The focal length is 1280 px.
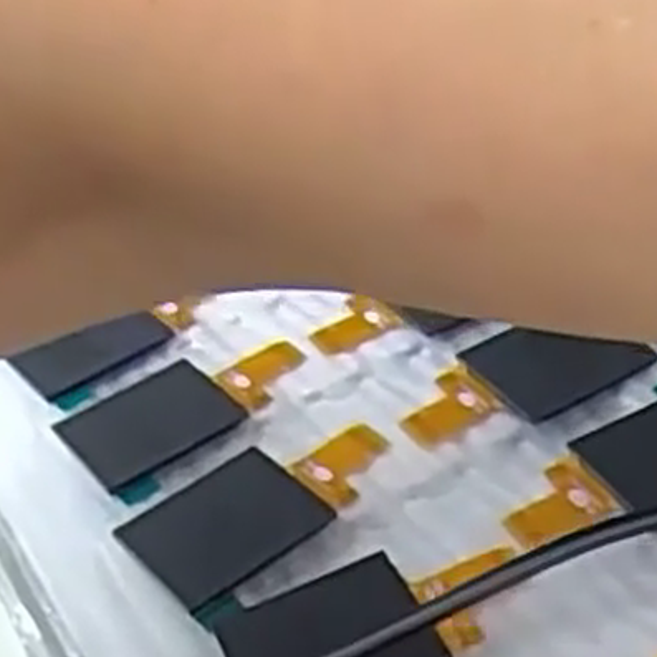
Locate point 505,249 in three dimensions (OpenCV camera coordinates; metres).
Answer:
(0.020, -0.009, 0.144)

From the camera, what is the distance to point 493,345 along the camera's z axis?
26.9cm

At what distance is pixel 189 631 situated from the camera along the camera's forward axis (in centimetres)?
22.1

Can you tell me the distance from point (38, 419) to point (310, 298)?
2.59 inches

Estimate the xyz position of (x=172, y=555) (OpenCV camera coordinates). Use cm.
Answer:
(-2.8, 4.1, 23.6)

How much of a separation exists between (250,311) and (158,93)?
15.6 cm

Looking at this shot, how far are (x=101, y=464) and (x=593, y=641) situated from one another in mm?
106

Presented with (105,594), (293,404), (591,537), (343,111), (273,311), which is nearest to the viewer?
(343,111)

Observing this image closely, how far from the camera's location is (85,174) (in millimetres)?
149

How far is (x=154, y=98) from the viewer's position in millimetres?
145

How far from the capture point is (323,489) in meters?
0.24

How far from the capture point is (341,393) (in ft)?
0.88

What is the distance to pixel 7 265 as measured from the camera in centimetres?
15.6

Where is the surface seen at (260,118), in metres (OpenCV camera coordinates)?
(-0.008, -0.023, 0.143)

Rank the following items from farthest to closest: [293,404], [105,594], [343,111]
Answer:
[293,404] → [105,594] → [343,111]

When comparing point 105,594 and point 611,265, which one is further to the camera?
point 105,594

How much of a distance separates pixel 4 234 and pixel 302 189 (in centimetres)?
3.6

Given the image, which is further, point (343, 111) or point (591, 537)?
point (591, 537)

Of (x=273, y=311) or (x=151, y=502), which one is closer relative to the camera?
(x=151, y=502)

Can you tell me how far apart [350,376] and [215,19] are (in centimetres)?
13.9

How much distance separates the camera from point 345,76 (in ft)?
0.45

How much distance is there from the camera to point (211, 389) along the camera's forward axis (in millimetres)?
272
